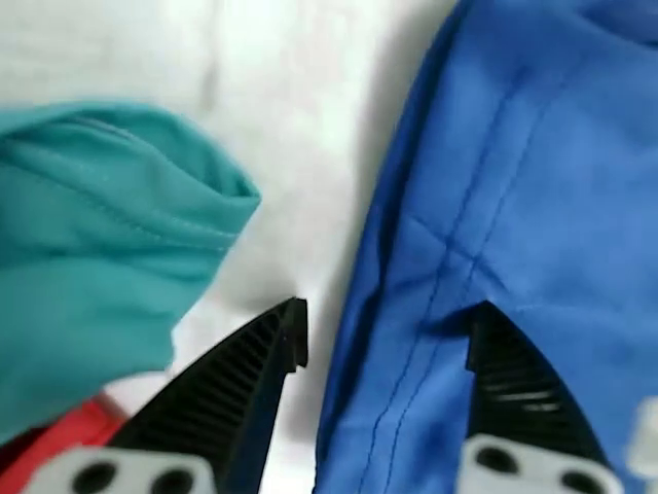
When you look at this photo, can you tell me which of the two, the point at (x=14, y=36) or the red shirt at (x=51, y=431), is positioned farther away from the camera that took it?
The farther one is the red shirt at (x=51, y=431).
Tell me how far into the scene the teal shirt at (x=93, y=238) sits, measured from the camera.
Approximately 0.11 meters.
I want to know how far the point at (x=183, y=32) is from the camera.
Looks like 0.10 meters.
does the camera sit more than 0.17 meters from the point at (x=199, y=53)
(yes/no)
no
